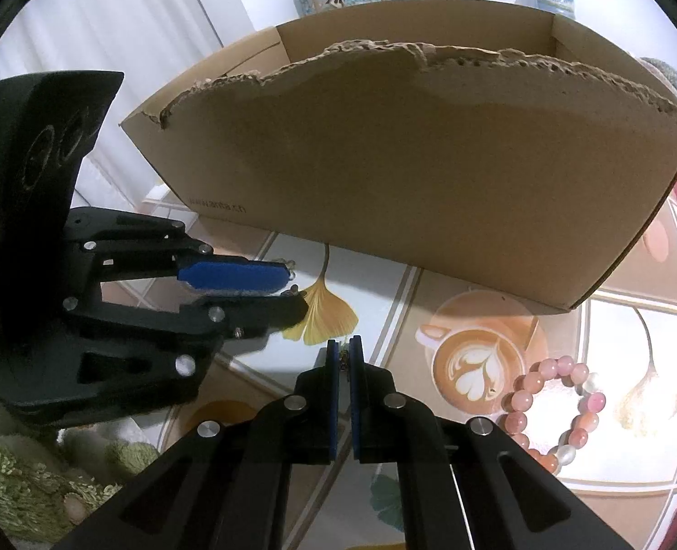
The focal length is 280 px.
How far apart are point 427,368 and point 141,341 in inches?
4.55

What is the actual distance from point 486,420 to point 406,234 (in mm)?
85

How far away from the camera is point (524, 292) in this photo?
0.114m

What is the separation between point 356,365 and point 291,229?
3.98 inches

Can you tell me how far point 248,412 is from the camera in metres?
0.125

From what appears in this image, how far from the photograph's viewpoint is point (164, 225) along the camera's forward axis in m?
0.132

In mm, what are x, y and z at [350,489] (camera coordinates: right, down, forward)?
(5, 92, 94)

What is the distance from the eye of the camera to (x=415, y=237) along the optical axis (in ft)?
0.399

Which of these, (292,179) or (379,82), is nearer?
(379,82)

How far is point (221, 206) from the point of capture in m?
0.187

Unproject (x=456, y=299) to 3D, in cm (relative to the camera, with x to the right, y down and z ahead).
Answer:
(5.8, 1.2, 12.9)

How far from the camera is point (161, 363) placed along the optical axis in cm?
7.4

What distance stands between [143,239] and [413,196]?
0.132m

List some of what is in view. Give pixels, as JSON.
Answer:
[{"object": "pink bead bracelet", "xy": [553, 411]}]

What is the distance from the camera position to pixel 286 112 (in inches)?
3.36

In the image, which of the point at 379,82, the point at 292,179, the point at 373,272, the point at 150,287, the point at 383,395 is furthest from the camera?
the point at 150,287

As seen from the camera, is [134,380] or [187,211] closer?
[134,380]

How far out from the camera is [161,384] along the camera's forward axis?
0.226 ft
